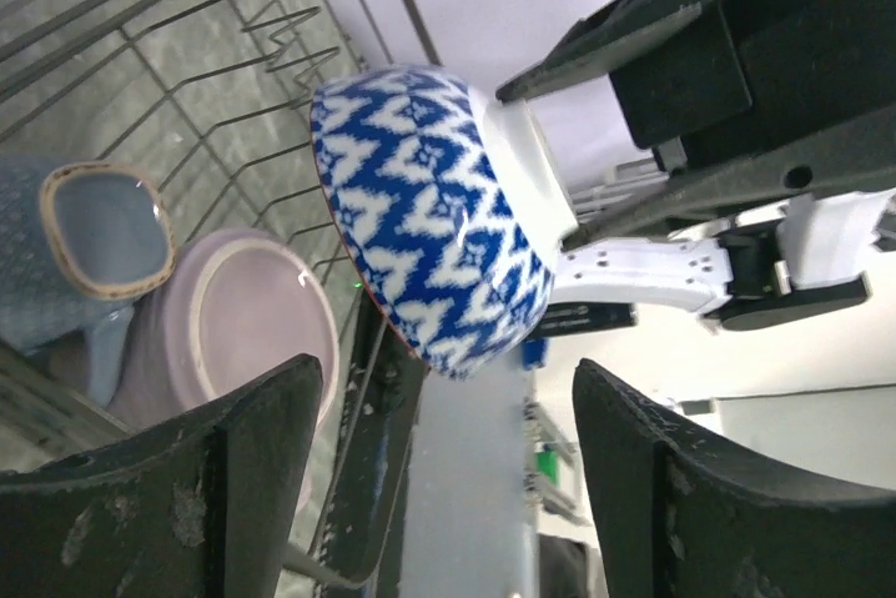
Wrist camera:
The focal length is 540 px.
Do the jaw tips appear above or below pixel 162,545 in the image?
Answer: Above
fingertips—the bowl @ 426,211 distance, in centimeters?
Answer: 4.3 centimeters
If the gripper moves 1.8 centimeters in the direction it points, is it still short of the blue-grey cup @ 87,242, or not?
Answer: Yes
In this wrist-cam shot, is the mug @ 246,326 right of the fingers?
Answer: No
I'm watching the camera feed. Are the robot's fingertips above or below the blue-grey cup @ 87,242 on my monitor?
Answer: Below
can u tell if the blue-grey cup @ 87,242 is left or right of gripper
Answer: Left
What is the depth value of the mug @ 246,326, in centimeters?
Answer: 22.1 centimeters
